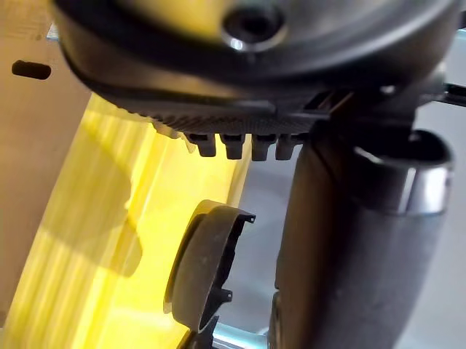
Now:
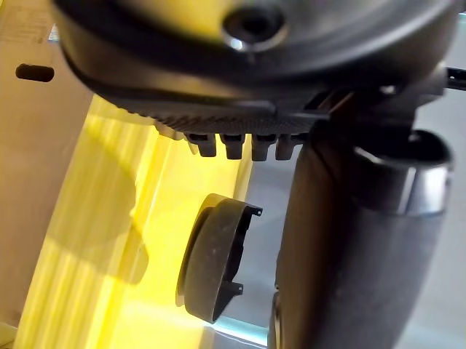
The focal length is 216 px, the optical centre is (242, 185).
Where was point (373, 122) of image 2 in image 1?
on the gripper
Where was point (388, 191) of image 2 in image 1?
on the gripper
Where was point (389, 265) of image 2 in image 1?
on the gripper
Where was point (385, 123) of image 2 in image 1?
on the gripper
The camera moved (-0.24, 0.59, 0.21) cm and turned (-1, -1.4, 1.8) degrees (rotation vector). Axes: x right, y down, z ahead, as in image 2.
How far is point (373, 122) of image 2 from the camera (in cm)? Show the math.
In image 1: it moves with the camera, so can't triangulate
Depth ≈ 4.7 cm
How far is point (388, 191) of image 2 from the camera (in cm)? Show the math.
In image 1: it moves with the camera, so can't triangulate
Depth ≈ 3.7 cm
